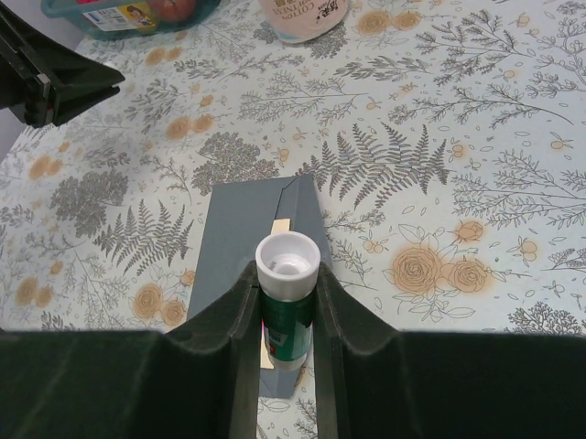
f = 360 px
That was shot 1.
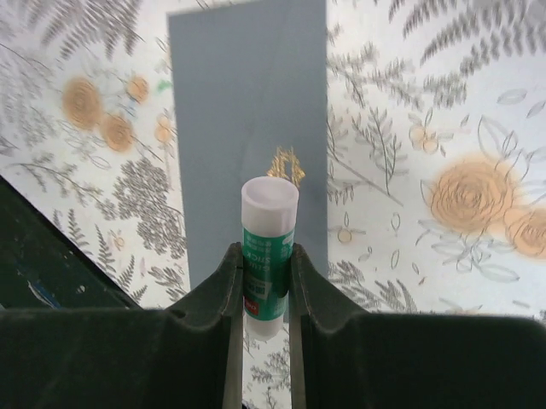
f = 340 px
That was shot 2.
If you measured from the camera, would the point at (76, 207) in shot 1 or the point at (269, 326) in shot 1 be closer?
point at (269, 326) in shot 1
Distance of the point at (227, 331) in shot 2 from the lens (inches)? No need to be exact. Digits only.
4
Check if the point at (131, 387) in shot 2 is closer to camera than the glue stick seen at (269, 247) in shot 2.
yes
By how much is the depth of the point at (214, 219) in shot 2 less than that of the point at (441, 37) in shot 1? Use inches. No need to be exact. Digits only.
6
